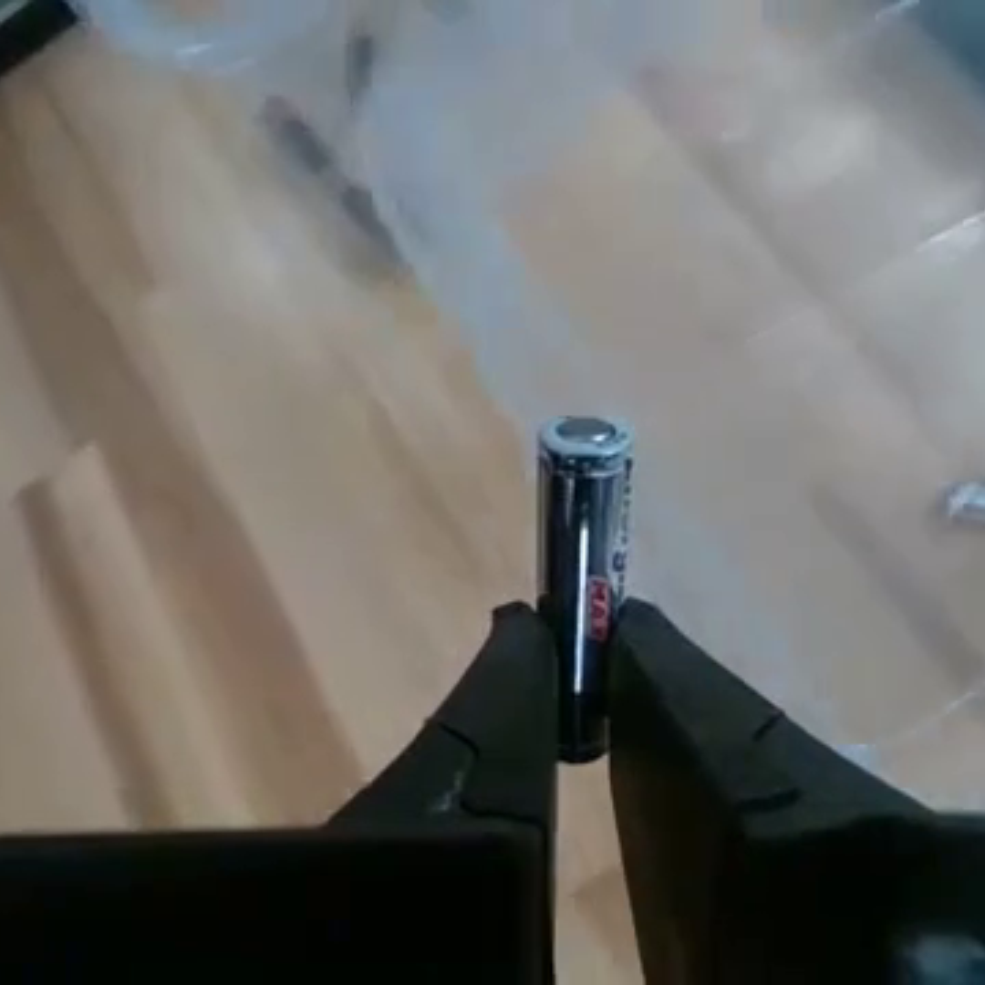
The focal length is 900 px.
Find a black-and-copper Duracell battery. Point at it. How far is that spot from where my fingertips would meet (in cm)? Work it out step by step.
Where the fingertips would meet: at (583, 647), depth ≈ 10.9 cm
Black-and-copper Duracell battery: at (581, 441), depth ≈ 9.4 cm
Forward = object depth − fingertip depth = 9.4 − 10.9 = -1.5 cm
Right of the fingertips ≈ -0.2 cm
Down from the fingertips ≈ -2.4 cm
Total distance = √(forward² + right² + down²) = √((-1.5)² + (-0.2)² + (-2.4)²) = 2.8 cm
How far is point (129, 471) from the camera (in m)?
0.37
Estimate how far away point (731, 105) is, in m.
0.34
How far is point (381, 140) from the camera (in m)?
0.38
